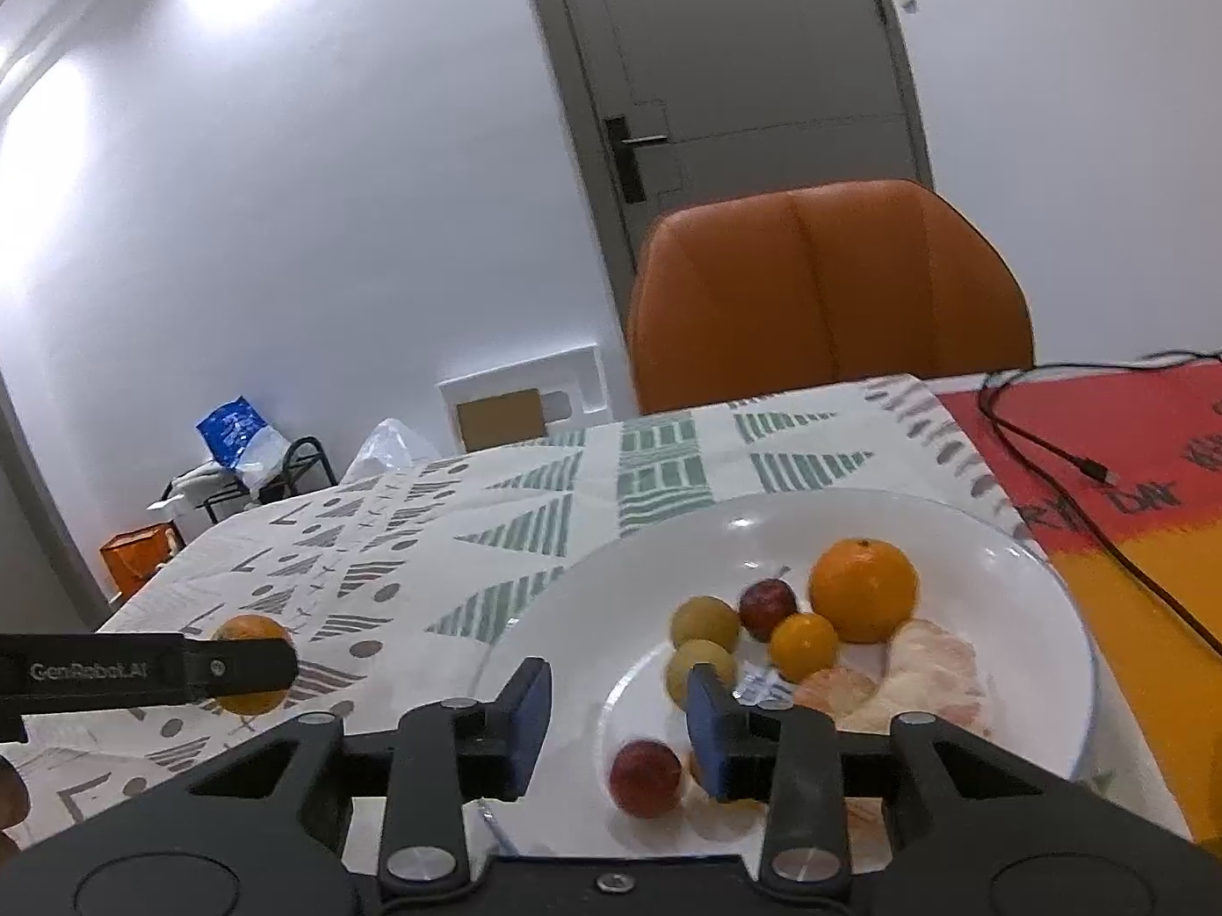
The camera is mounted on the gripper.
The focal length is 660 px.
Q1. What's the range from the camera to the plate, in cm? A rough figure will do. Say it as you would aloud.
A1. nineteen centimetres

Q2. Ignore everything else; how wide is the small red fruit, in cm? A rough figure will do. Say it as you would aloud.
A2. two centimetres

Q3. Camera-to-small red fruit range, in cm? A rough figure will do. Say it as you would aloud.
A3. eighteen centimetres

